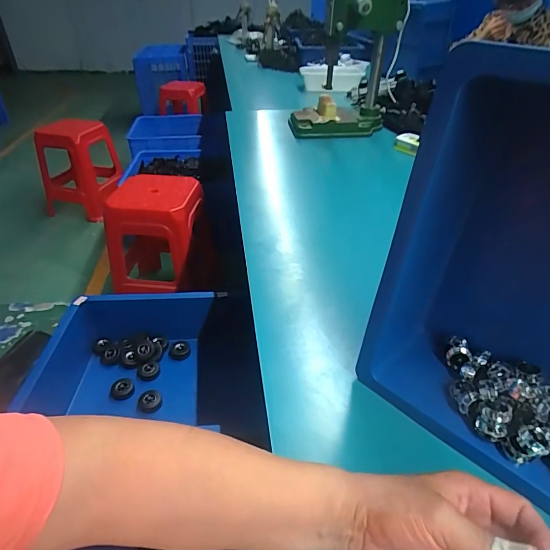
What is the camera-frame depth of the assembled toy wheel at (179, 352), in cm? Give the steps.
Edges: (168, 351), (190, 351)
Physical size parallel to the image plane: about 4.2 cm
Size in pixels = 190 - 168 = 22 px
Focal length: about 380 px
Distance from the camera = focal length * physical size / size in pixels = 380 * 4.2 / 22 = 72.5 cm
